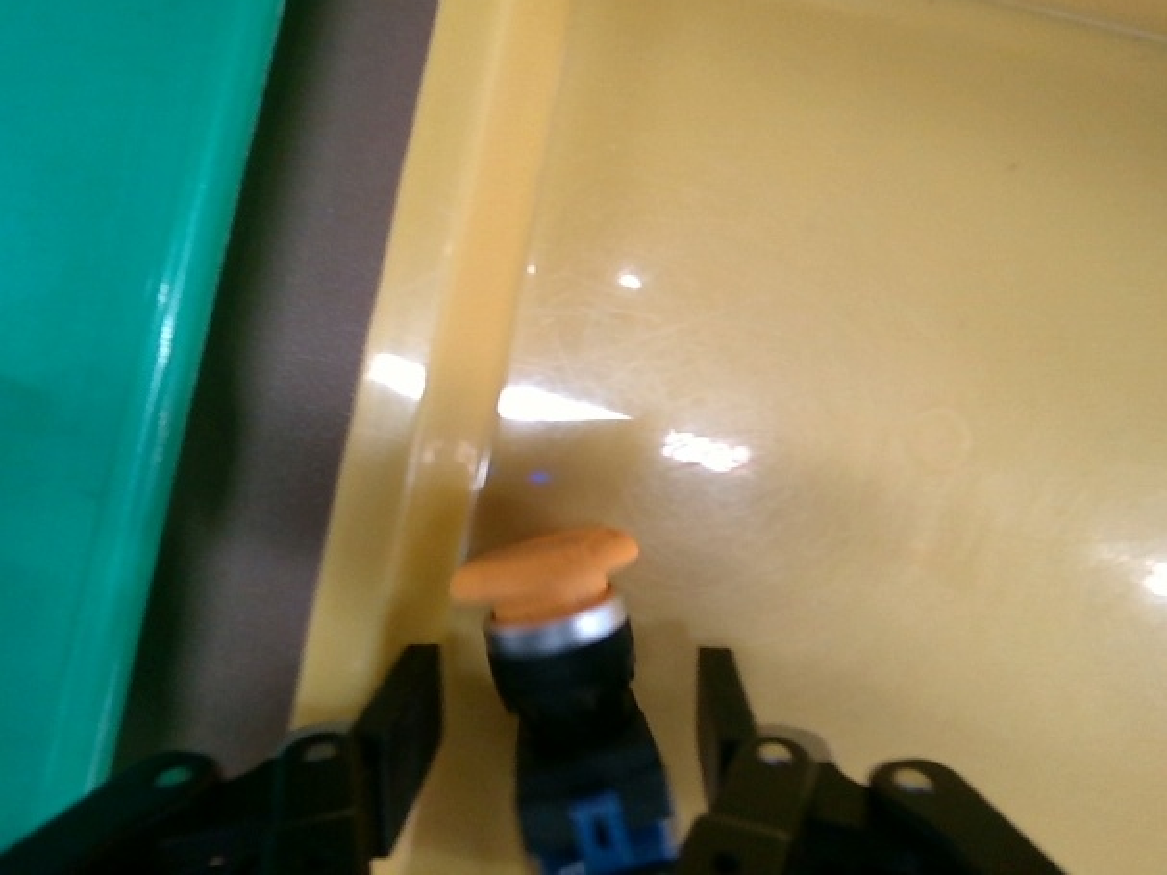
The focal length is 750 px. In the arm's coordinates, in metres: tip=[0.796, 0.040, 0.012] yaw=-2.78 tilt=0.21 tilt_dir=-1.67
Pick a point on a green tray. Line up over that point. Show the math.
Green tray: pixel (135, 52)
Spot straight below the gripper: (571, 687)
Error right in the image ≈ -0.098 m
Error up in the image ≈ 0.143 m
Image right, in the arm's axes = (cos(yaw), sin(yaw)) = (cos(-2.78), sin(-2.78)) = (-0.935, -0.354)
Image up, in the arm's axes = (-sin(yaw), cos(yaw)) = (0.354, -0.935)
Move = error right × image right + error up × image up = -0.098 × (-0.935, -0.354) + 0.143 × (0.354, -0.935) = (0.142, -0.099) m
Target = tip + move = (0.796, 0.040) + (0.142, -0.099) = (0.938, -0.059) m
Distance to move = √(0.142² + (-0.099)²) = 0.173 m
Lined up before the move (within 0.02 m)? 0.173 ≥ 0.02, so no
